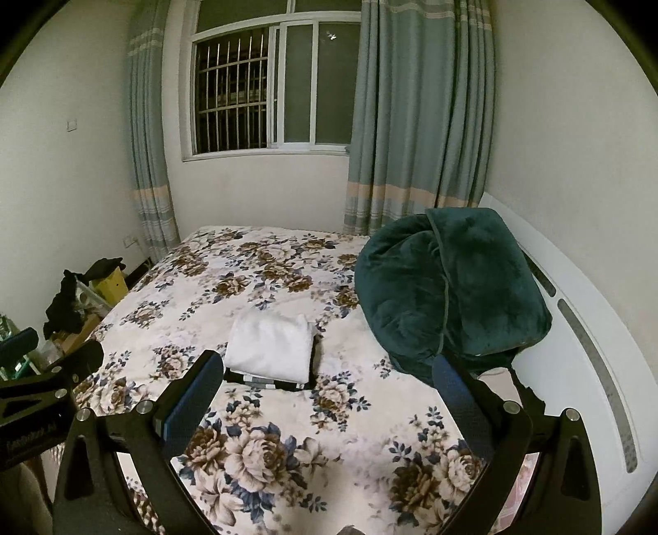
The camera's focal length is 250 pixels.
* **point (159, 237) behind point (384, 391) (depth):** 1.22 m.
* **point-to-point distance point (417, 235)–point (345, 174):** 0.85 m.
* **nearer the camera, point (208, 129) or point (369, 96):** Point (369, 96).
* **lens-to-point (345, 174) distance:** 1.64 m.
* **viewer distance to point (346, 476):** 0.52 m.
